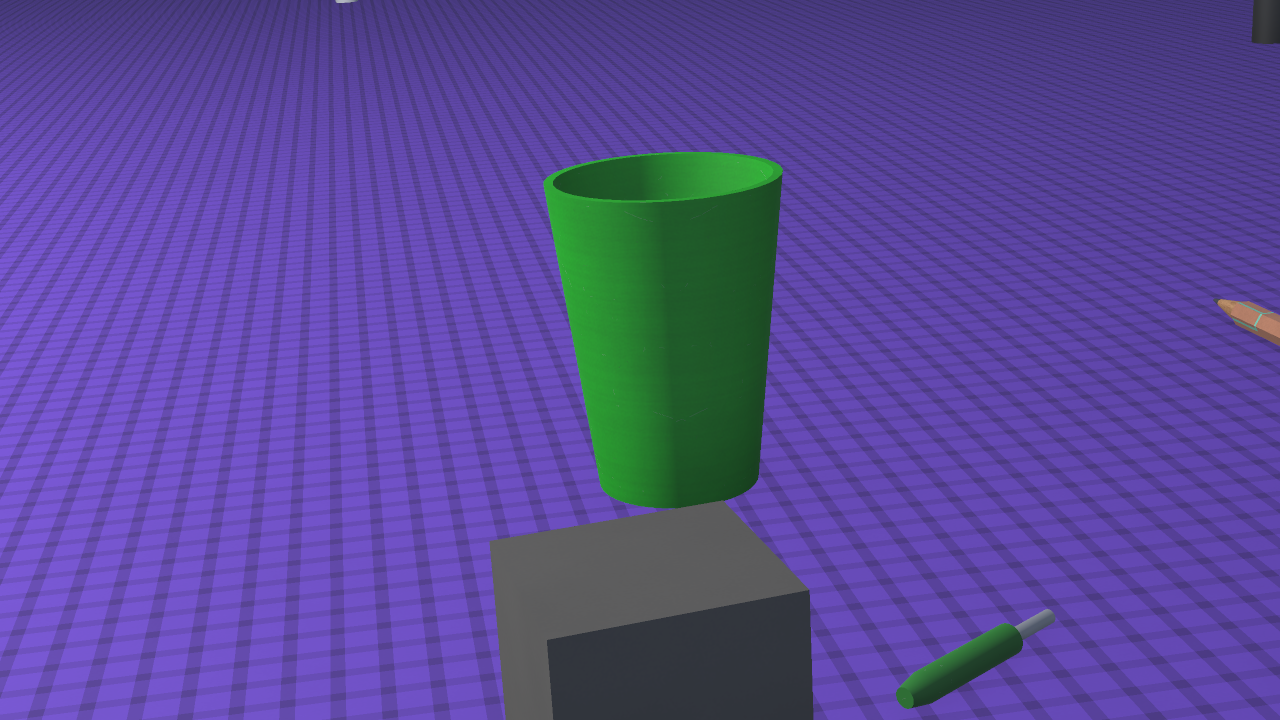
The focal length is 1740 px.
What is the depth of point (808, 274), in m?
0.82
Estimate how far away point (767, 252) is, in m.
0.54
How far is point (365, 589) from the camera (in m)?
0.51
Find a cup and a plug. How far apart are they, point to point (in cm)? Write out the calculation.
Cup: at (670, 316), depth ~ 53.2 cm
Plug: at (969, 661), depth ~ 43.5 cm
Gap in the image plane ~ 11.5 cm
Depth gap = 53.2 - 43.5 = 9.7 cm
Straight-line distance = sqrt(gap in the image plane**2 + depth gap**2) = sqrt(11.5**2 + 9.7**2) = 15.0 cm
